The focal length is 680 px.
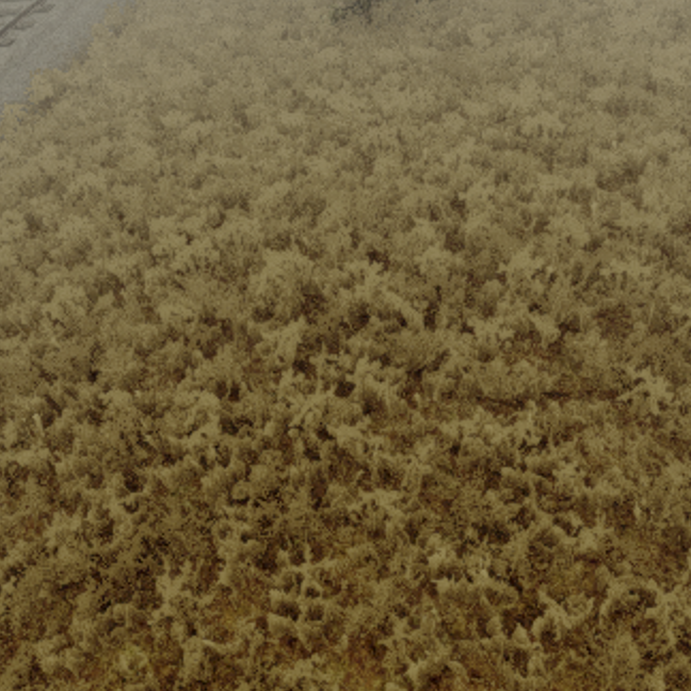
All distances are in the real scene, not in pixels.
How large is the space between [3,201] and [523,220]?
330 inches

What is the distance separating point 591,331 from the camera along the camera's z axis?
7.82 m

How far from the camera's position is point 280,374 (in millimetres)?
8393

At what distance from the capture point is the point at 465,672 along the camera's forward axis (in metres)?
6.13

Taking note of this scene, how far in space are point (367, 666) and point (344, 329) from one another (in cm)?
376

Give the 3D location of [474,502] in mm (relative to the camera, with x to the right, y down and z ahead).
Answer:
(1245, 1461, 7168)

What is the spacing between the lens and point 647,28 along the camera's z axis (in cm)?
1263

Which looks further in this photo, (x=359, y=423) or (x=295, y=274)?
(x=295, y=274)

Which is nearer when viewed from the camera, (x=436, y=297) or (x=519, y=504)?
(x=519, y=504)

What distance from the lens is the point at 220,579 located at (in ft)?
21.6

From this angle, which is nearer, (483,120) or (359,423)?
(359,423)

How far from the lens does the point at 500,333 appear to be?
7946mm

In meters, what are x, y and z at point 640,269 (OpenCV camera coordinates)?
(3.47, -0.96, 8.23)

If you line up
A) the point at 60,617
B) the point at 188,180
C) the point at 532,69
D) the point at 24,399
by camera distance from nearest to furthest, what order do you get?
the point at 60,617 < the point at 24,399 < the point at 188,180 < the point at 532,69

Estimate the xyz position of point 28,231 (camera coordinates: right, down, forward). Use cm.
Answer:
(-508, -186, 1050)

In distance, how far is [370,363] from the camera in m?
8.43

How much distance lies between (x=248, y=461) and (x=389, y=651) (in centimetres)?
218

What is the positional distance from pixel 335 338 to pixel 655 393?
11.7 ft

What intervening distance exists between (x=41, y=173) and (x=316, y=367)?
6819mm

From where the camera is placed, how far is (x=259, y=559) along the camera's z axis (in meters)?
6.99

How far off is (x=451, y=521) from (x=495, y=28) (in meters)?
10.9

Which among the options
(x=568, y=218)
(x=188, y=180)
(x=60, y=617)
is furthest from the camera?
(x=188, y=180)

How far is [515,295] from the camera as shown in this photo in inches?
337
